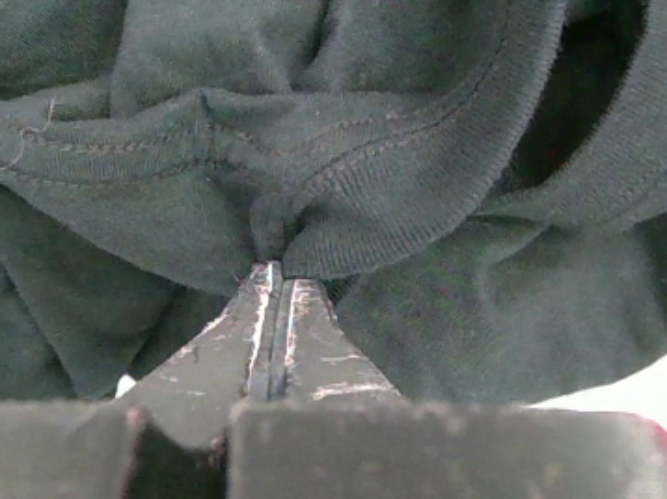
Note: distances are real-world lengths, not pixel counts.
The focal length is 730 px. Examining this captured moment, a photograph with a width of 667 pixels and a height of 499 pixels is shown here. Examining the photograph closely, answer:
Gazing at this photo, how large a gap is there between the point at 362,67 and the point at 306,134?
1.9cm

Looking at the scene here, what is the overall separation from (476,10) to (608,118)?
34mm

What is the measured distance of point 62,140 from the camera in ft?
0.48

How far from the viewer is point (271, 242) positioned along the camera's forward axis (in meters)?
0.15

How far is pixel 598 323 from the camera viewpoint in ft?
0.65

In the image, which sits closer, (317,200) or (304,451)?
(304,451)

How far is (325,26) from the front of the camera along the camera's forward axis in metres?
0.15

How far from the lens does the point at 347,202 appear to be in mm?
138

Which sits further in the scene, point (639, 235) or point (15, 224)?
point (639, 235)

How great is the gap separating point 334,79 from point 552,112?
2.16 inches

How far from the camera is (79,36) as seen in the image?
15.9cm

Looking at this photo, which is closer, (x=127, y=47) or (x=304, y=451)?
(x=304, y=451)

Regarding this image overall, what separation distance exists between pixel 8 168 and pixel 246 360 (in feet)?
0.26

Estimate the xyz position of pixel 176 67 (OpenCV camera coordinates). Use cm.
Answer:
(-3.2, -3.7, 14.6)

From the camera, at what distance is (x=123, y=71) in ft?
0.48

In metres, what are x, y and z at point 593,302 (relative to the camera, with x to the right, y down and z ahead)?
(0.069, 0.014, 0.196)

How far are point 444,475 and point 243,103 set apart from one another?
0.386ft

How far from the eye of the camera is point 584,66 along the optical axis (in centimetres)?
16.8

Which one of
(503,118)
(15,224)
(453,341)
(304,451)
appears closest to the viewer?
(304,451)

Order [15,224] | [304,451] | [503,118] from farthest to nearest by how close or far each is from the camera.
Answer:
[15,224], [503,118], [304,451]

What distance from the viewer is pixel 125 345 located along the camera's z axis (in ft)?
0.61

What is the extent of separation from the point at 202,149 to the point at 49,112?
0.04 m

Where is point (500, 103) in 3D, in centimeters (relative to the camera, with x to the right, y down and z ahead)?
(3.1, -2.7, 13.5)
